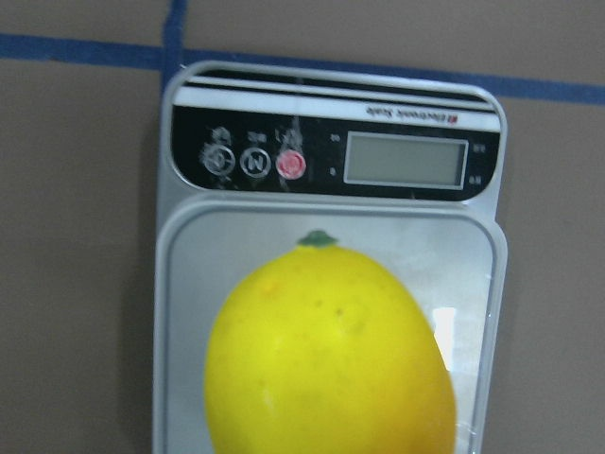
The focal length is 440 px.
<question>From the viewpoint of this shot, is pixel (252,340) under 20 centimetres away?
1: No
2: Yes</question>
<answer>2</answer>
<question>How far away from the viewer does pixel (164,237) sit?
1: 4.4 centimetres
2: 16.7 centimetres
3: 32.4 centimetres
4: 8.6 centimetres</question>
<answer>2</answer>
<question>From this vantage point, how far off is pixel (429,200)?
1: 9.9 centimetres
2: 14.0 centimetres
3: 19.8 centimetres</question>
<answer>3</answer>
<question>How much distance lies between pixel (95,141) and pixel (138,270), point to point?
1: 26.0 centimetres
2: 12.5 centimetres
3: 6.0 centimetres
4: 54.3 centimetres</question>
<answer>3</answer>
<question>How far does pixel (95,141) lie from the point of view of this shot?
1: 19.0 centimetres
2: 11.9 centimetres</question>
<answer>1</answer>
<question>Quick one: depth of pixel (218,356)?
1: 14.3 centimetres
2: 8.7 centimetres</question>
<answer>1</answer>
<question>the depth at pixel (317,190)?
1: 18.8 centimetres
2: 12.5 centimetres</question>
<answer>1</answer>
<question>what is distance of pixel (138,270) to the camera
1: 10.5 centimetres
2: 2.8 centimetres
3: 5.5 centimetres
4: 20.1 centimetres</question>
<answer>4</answer>
